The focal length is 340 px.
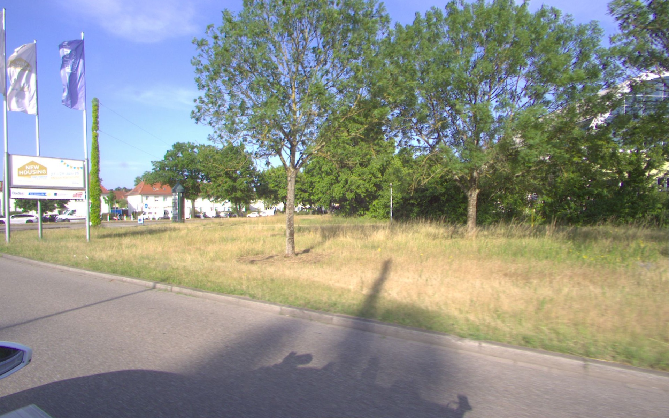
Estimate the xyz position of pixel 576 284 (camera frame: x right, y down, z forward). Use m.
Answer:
(4.95, 1.37, 7.01)

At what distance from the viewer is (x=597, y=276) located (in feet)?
23.5

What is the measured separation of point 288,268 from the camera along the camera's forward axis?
967 cm

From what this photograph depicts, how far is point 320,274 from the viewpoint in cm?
863

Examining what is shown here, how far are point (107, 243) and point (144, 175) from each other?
173ft

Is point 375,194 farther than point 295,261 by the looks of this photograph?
Yes

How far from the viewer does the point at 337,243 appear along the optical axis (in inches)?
588

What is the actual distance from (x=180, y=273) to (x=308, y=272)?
3198 mm

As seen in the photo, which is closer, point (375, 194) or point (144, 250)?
point (144, 250)

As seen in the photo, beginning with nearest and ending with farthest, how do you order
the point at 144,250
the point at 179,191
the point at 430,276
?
1. the point at 430,276
2. the point at 144,250
3. the point at 179,191

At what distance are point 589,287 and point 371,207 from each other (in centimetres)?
2911

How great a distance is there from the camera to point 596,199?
23.8 m

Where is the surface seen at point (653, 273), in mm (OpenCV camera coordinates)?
(6865, 1202, 7372)

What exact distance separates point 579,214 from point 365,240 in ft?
59.6

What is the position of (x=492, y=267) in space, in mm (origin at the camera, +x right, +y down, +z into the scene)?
(4082, 1300, 8868)

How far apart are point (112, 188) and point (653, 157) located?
8893 cm

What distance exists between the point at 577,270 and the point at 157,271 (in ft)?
32.4

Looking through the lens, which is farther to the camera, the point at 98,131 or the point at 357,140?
the point at 98,131

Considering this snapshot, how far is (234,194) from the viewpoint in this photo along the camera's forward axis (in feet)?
156

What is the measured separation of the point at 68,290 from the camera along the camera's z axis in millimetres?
7043

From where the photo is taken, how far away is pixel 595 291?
6481 millimetres

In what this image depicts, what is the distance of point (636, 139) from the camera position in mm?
14811

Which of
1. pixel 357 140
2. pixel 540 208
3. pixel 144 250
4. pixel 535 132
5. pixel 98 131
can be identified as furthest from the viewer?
pixel 98 131
